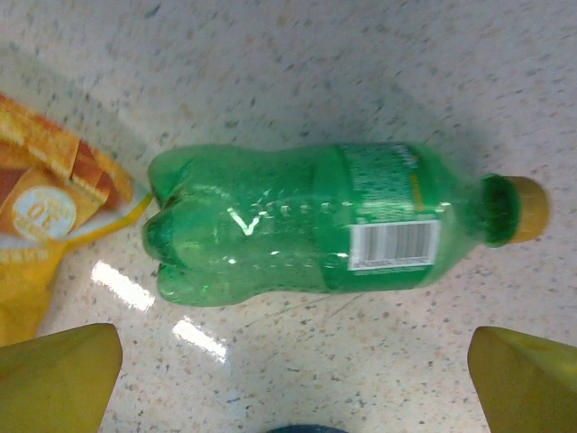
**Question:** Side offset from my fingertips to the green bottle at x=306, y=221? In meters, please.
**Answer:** Close to 0.004 m to the right.

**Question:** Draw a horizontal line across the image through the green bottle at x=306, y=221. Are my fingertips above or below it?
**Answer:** In the image, the fingertips are below the green bottle at x=306, y=221.

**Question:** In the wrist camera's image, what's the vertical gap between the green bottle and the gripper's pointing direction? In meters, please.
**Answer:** Looks like 0.018 m up.

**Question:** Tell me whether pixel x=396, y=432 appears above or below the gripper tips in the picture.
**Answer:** In the picture, pixel x=396, y=432 is below the gripper tips.

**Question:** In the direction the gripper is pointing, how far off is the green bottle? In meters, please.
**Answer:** Around 0.037 m forward.

